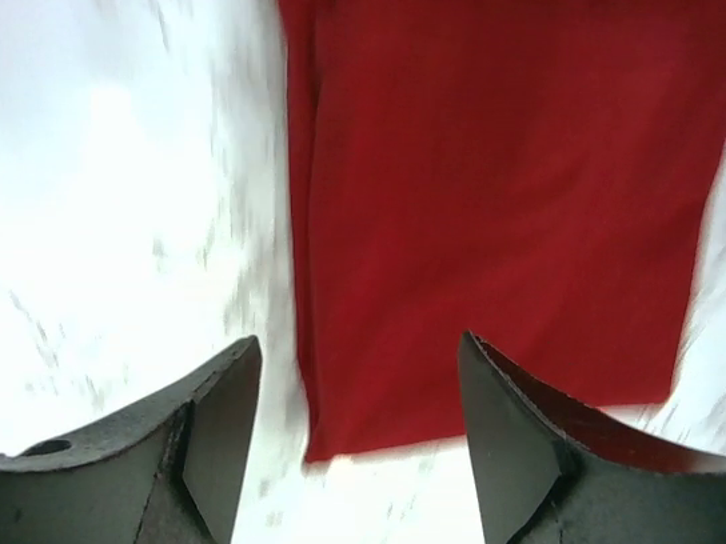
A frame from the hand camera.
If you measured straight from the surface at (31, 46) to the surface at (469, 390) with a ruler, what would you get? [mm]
193 mm
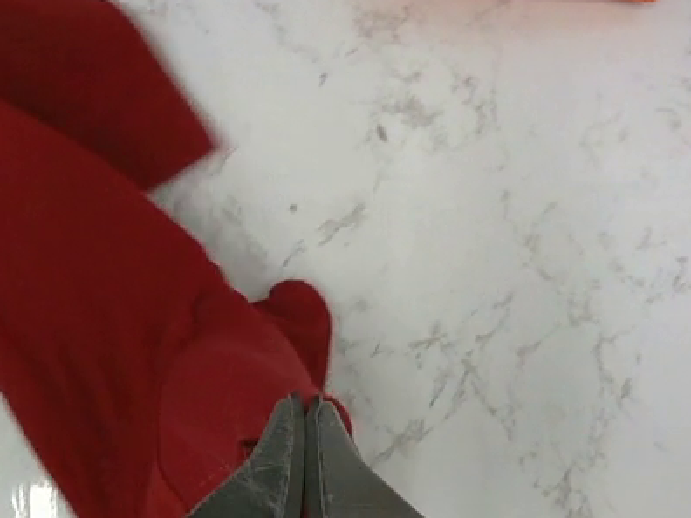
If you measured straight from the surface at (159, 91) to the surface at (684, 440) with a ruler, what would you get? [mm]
395 mm
